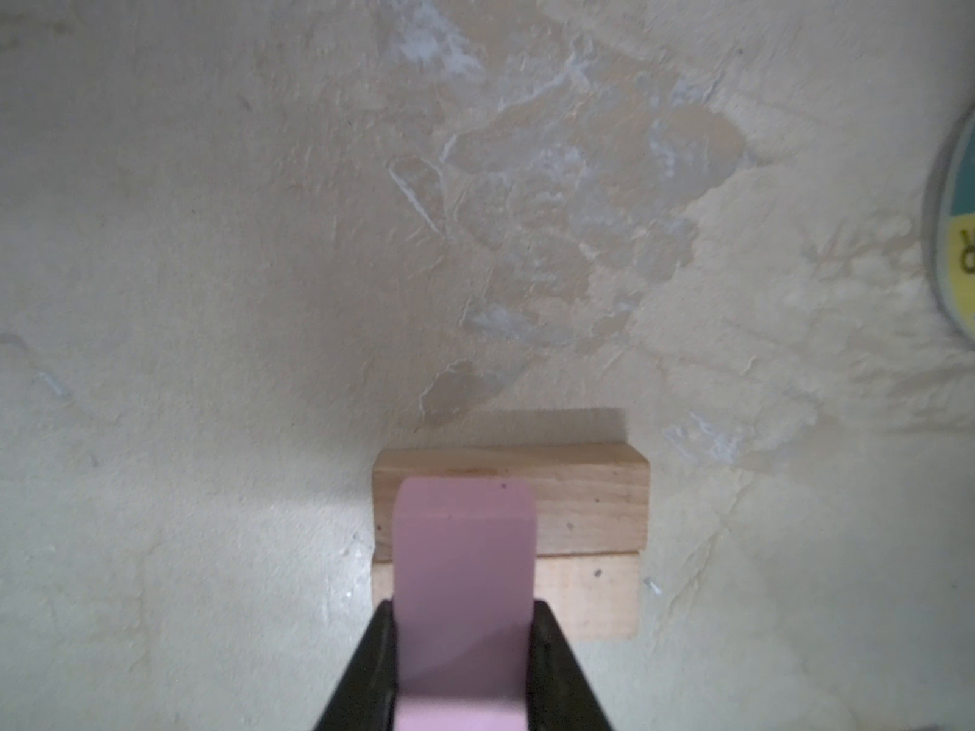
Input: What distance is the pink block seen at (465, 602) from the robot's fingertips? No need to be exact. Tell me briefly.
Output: The pink block seen at (465, 602) lies roughly 1 cm from the fingertips.
